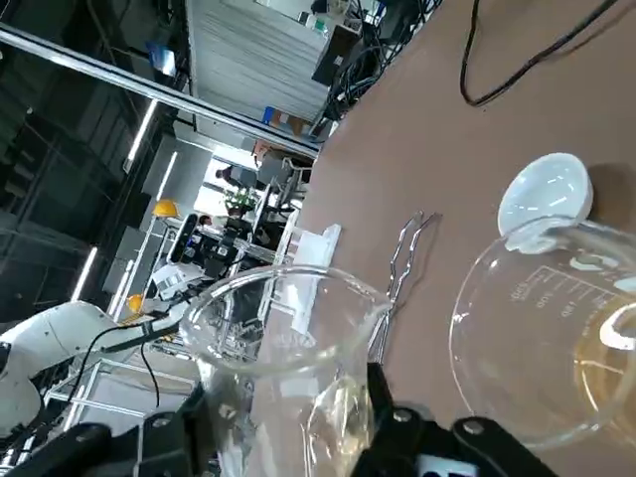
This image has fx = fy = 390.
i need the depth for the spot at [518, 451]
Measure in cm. 8.9 centimeters
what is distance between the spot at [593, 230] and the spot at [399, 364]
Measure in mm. 298 millimeters
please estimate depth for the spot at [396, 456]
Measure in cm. 8.2 centimeters
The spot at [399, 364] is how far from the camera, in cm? 38.8 centimeters
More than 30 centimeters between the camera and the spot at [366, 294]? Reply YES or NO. NO
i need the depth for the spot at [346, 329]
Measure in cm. 14.3 centimeters
